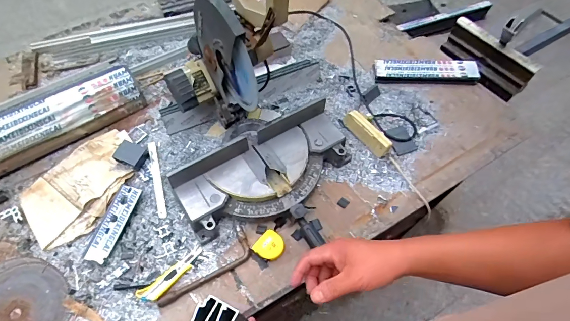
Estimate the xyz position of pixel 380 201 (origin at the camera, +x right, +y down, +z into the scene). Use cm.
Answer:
(26.2, 11.4, 96.5)

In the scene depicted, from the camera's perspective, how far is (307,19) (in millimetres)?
1346

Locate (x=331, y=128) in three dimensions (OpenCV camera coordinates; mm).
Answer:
(131, -90, 1006)

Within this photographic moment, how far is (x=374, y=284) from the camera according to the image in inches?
18.91

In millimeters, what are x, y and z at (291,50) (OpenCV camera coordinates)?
(20, -381, 1221)

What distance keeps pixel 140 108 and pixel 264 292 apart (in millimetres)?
676

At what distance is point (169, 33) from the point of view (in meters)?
1.246

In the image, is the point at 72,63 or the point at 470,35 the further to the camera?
the point at 470,35

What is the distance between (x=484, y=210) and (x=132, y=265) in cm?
173.1

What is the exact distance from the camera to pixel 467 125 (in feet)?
3.751

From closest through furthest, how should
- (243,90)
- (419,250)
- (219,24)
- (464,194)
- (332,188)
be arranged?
(419,250) → (219,24) → (243,90) → (332,188) → (464,194)

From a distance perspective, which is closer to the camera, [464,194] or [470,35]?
[470,35]

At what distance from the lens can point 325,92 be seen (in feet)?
3.811

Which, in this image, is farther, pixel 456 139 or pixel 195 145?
pixel 456 139

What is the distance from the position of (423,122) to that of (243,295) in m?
0.762

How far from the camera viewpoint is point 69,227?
888 millimetres

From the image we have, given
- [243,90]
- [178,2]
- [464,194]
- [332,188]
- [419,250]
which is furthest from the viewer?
[464,194]

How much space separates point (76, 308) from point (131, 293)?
0.426 ft

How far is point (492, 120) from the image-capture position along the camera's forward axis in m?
1.201

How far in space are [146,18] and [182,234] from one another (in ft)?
2.853

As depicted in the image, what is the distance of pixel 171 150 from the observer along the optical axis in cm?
99.8

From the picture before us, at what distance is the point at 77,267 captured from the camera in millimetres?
837

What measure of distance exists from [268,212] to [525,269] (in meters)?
0.537
